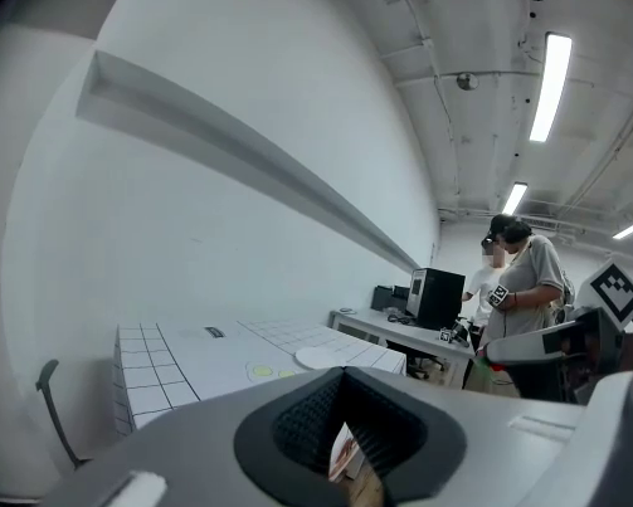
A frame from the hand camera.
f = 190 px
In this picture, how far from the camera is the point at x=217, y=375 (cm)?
about 33.3 cm

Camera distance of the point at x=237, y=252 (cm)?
about 79.9 cm

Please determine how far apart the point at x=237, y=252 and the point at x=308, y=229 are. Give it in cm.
about 43.9 cm

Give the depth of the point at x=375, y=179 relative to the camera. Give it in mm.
about 1334 mm

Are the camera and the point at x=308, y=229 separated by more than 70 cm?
yes

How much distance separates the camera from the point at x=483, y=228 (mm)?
about 3374 mm

